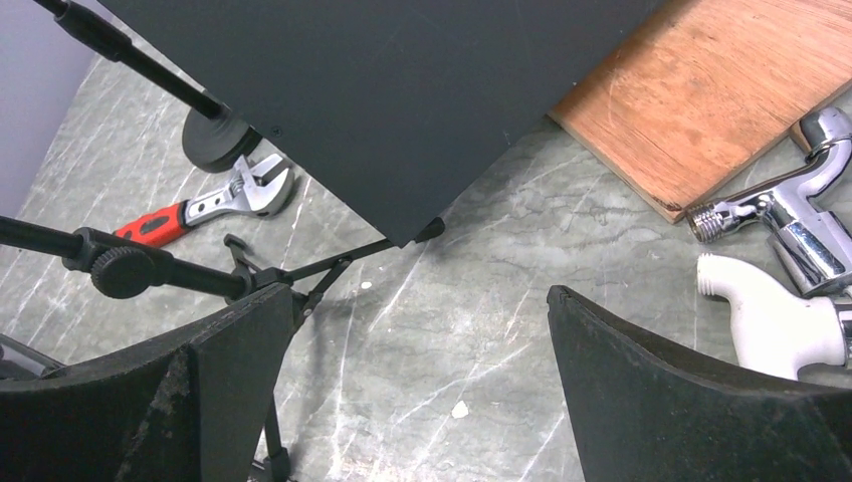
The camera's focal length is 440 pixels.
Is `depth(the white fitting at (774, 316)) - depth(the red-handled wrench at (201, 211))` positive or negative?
Negative.
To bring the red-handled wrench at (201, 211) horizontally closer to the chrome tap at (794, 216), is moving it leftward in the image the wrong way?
Yes.
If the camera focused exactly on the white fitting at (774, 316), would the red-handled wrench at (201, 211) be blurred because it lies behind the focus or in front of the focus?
Behind the focus.
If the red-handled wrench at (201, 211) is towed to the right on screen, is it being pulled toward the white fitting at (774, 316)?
Yes.
